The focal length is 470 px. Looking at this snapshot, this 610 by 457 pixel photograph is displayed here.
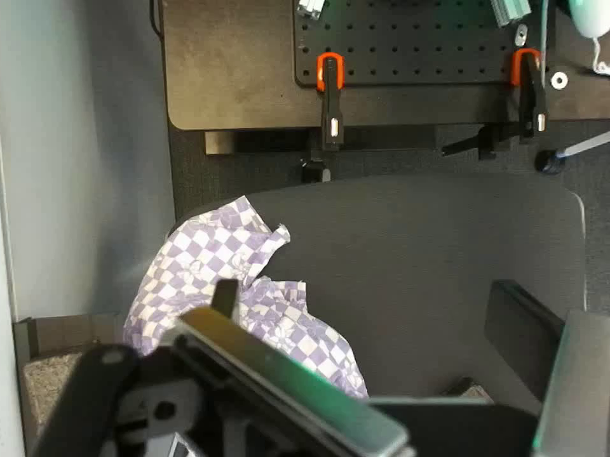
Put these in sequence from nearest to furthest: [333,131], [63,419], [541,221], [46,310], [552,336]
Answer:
[63,419], [552,336], [46,310], [333,131], [541,221]

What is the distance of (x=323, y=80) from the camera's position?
0.53m

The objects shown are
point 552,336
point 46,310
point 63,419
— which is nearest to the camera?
point 63,419

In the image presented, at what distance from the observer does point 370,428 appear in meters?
0.07

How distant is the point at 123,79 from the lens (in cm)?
79.9

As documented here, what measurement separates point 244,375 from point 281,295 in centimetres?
42.7

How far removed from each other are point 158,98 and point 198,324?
3.796 ft

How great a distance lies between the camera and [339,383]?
1.495 ft

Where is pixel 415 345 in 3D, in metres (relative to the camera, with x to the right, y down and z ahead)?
(0.129, 0.138, 0.555)

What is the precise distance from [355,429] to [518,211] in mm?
549

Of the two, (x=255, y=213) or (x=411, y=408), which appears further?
(x=255, y=213)

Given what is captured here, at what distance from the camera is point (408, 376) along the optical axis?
55.5 centimetres

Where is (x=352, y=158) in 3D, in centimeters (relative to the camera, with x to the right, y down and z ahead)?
(13.1, -19.3, 130.5)

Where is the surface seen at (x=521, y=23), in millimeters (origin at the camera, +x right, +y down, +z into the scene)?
(249, -237, 556)

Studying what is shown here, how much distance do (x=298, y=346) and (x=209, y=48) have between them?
348 millimetres

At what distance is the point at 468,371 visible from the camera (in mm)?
561

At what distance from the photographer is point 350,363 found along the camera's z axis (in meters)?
0.47

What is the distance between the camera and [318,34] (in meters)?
0.54

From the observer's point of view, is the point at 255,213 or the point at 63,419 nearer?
the point at 63,419

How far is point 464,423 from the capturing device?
90 mm

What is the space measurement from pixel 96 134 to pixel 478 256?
512 millimetres

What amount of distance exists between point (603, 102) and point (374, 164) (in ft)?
2.47

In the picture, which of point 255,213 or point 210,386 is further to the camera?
point 255,213
